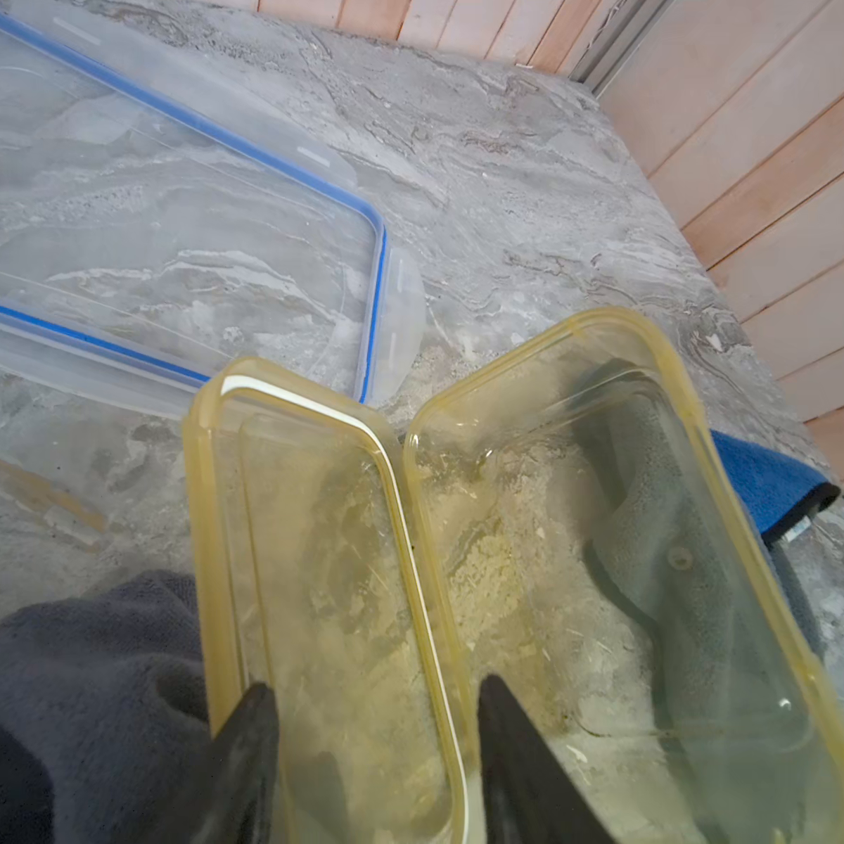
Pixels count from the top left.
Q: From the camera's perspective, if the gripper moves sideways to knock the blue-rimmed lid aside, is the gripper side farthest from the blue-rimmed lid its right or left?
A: Right
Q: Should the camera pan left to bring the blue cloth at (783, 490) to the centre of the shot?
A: No
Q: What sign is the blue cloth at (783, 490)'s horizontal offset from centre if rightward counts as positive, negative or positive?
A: Positive
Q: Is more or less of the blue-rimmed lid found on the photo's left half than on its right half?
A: More
